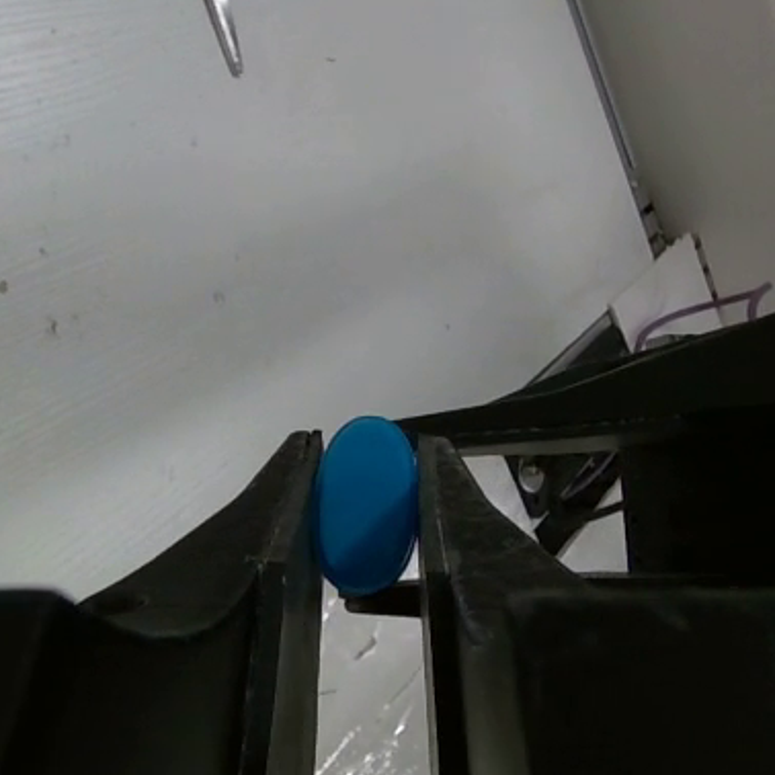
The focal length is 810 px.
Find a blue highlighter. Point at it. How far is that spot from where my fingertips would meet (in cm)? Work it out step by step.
Where the fingertips would meet: pixel (376, 450), depth ≈ 14.9 cm
Blue highlighter: pixel (368, 482), depth ≈ 13.7 cm
Forward = object depth − fingertip depth = 13.7 − 14.9 = -1.2 cm
Right of the fingertips ≈ -0.1 cm
Down from the fingertips ≈ 0.4 cm
Total distance = √(forward² + right² + down²) = √((-1.2)² + (-0.1)² + 0.4²) = 1.3 cm
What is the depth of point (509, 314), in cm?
59.7
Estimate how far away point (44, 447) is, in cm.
34.7
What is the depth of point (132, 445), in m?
0.376
